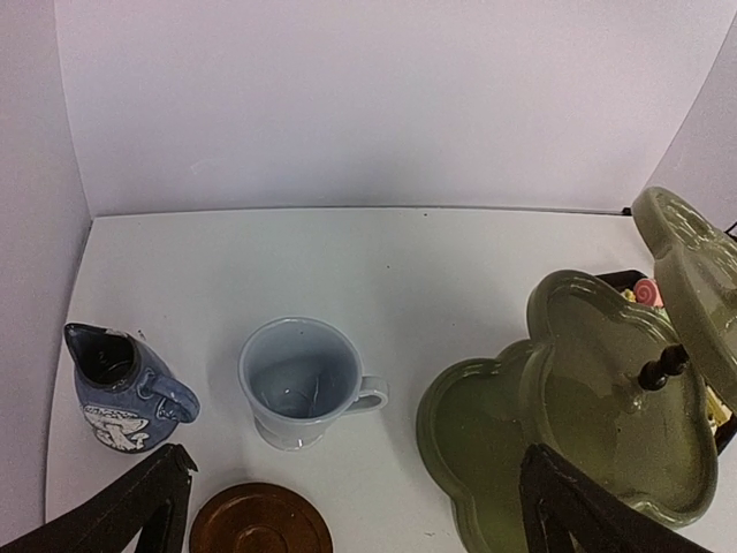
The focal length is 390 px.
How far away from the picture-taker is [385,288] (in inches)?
18.39

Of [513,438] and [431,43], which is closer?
[513,438]

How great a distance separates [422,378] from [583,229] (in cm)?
51.7

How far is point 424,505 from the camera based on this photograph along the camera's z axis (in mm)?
295

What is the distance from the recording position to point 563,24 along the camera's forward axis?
0.436m

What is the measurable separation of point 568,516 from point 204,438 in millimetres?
306

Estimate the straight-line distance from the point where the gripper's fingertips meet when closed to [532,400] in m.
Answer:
0.171

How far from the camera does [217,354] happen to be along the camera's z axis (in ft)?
1.182

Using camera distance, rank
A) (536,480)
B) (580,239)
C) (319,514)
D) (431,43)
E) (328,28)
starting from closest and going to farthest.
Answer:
(536,480), (319,514), (328,28), (431,43), (580,239)

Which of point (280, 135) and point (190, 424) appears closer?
point (190, 424)

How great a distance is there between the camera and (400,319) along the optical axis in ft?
1.441

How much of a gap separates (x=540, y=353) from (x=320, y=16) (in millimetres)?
400

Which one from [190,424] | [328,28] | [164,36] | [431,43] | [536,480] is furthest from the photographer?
[431,43]

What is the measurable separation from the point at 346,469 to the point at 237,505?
3.84 inches

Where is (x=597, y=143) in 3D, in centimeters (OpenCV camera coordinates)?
(46.0, -24.3, 63.3)

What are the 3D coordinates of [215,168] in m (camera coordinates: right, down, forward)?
(-0.187, -0.133, 0.483)

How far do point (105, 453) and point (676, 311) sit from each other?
0.411 meters

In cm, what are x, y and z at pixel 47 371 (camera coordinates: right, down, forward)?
(-29.9, 9.8, 28.9)

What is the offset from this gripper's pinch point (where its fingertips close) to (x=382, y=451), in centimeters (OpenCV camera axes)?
(2.3, 10.9, 23.3)

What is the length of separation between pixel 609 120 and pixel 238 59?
0.645 metres

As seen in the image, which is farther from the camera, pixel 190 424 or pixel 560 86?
pixel 560 86

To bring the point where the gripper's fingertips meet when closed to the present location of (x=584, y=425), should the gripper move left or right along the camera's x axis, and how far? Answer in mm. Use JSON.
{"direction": "right", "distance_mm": 156}

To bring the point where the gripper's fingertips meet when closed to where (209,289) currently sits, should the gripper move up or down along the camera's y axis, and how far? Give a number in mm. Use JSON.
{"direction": "up", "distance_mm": 31}

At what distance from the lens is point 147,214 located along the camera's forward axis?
18.63 inches

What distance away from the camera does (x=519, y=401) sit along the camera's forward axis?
9.06 inches

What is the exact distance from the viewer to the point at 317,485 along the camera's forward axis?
0.961 ft

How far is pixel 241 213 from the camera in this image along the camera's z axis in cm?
50.9
